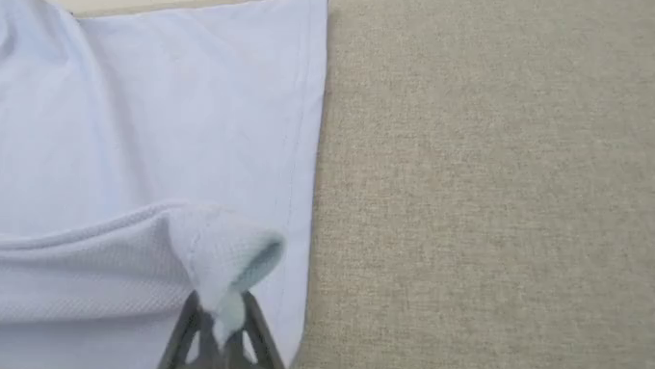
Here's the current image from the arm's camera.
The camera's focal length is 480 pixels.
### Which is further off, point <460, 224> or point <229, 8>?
point <229, 8>

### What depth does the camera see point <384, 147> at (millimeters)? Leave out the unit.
258

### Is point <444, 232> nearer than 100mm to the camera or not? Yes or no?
No

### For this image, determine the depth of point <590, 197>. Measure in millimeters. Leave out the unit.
235

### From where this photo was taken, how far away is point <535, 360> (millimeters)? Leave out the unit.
185

